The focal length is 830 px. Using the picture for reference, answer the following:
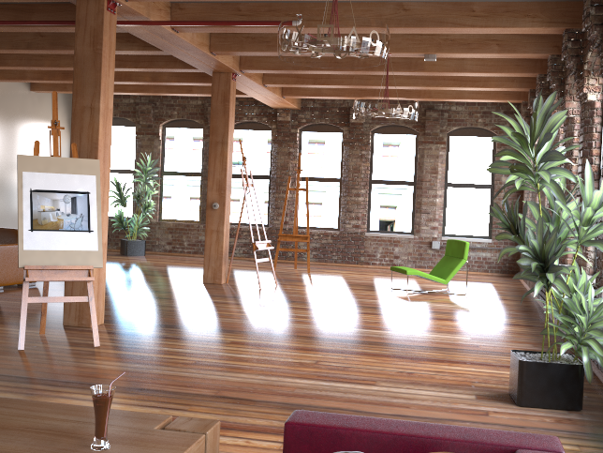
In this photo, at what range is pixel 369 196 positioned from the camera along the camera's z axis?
16653 mm

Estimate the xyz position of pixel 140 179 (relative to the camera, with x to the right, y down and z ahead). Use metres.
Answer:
(-3.23, -0.94, 16.60)

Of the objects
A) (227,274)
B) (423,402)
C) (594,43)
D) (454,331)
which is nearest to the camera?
(423,402)

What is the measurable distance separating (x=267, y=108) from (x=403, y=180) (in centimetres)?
310

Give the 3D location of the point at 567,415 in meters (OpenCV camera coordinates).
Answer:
(1.71, 1.21, 5.40)

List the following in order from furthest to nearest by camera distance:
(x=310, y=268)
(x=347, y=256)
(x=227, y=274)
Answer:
(x=347, y=256), (x=310, y=268), (x=227, y=274)

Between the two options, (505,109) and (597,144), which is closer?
(597,144)

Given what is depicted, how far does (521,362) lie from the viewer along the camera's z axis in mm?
5544

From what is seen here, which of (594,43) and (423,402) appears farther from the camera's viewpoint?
(594,43)

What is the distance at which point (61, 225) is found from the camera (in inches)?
272

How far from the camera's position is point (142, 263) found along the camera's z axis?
49.3 ft

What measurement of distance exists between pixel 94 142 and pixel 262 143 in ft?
31.1

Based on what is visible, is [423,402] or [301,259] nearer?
[423,402]

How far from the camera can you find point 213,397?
17.6 feet

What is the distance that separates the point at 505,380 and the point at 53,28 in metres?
6.36

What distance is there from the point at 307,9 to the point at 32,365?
477cm

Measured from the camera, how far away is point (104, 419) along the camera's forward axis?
241 cm

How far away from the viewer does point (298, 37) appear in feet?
18.5

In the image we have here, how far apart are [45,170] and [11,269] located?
12.7ft

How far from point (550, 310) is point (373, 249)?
10.9 m

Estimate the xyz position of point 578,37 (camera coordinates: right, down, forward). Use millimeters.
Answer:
(2754, -1885, 8308)

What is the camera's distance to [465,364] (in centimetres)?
694

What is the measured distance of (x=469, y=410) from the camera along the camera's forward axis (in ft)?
17.7
